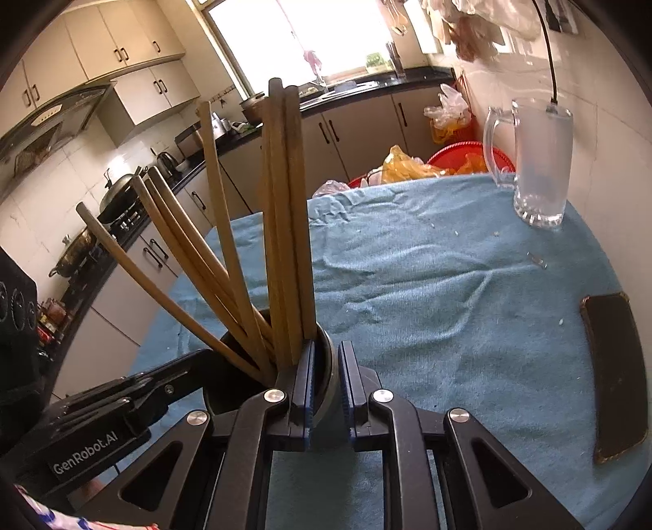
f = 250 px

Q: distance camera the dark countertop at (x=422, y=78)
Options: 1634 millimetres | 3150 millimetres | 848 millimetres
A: 848 millimetres
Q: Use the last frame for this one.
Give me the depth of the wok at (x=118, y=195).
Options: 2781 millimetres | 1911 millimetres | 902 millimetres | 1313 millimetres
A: 902 millimetres
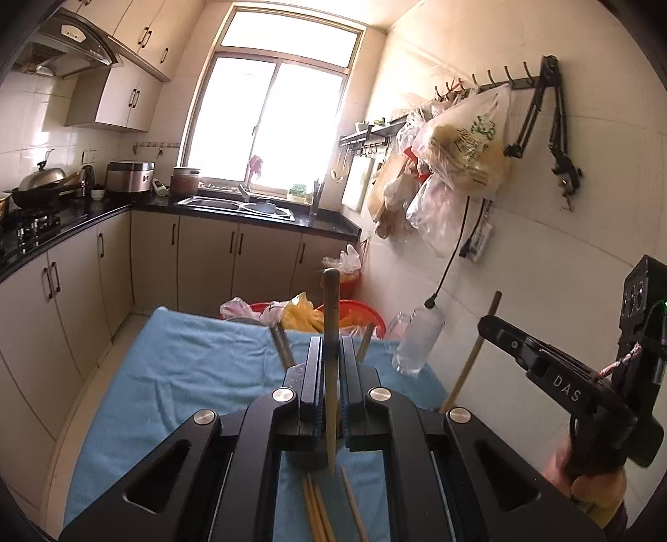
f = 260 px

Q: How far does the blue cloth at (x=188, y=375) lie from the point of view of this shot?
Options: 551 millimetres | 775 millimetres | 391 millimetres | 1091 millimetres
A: 391 millimetres
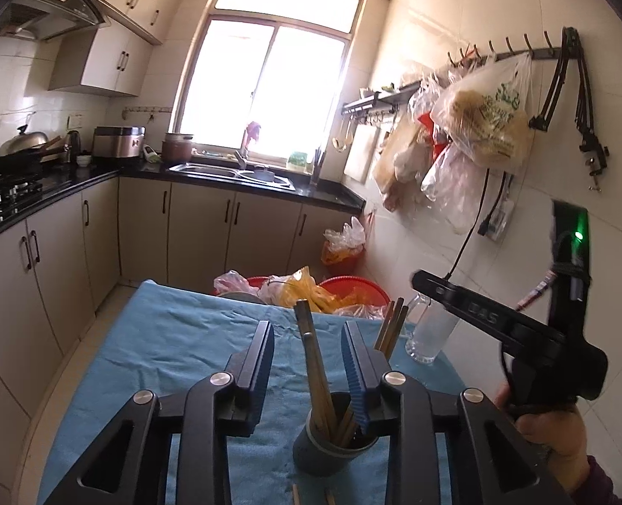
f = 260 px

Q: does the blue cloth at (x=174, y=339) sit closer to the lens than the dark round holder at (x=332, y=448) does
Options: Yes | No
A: No
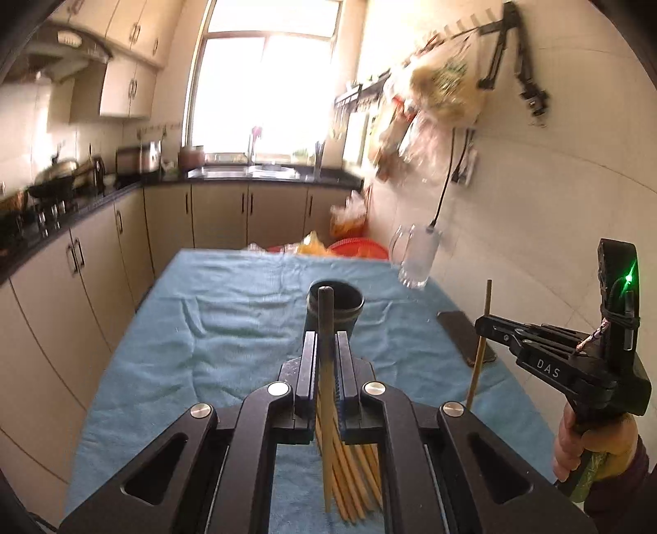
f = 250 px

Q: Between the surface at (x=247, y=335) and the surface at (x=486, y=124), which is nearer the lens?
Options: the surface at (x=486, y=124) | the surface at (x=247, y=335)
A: the surface at (x=247, y=335)
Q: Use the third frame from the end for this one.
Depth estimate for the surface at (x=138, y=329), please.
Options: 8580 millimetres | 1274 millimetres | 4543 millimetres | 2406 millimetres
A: 1274 millimetres
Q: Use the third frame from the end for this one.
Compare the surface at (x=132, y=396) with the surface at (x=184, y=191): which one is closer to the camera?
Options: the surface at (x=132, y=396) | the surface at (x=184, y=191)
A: the surface at (x=132, y=396)
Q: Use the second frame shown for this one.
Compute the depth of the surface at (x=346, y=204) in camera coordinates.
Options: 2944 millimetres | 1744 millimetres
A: 1744 millimetres
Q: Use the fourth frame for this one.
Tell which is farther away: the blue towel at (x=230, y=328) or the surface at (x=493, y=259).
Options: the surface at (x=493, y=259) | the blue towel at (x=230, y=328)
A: the surface at (x=493, y=259)
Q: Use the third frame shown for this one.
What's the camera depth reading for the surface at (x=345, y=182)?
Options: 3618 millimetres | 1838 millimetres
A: 1838 millimetres
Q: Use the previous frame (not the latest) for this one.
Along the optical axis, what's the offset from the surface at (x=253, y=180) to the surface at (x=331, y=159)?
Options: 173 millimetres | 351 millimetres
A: 351 millimetres
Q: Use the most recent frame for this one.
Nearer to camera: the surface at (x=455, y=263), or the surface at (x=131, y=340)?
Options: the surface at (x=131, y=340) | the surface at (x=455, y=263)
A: the surface at (x=131, y=340)
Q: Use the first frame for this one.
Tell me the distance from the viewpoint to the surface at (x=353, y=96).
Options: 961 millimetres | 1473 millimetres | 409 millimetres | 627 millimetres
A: 961 millimetres
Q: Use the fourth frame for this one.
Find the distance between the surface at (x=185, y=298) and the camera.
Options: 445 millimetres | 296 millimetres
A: 445 millimetres
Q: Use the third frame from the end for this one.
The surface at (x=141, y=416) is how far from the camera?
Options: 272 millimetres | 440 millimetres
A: 272 millimetres
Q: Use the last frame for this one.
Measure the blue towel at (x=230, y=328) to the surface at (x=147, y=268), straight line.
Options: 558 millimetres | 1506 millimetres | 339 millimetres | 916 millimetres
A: 1506 millimetres
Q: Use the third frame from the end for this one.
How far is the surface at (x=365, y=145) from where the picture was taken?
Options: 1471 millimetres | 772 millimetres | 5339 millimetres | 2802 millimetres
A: 1471 millimetres
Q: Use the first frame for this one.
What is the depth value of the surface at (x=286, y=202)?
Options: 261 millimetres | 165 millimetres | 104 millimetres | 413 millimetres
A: 104 millimetres
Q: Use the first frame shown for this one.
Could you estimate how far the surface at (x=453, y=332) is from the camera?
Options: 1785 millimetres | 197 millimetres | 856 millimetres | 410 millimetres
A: 197 millimetres
